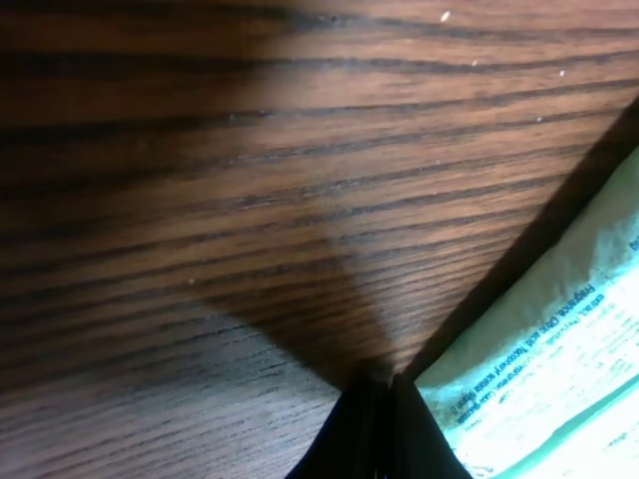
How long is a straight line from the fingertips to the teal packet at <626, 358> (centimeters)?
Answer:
5.4
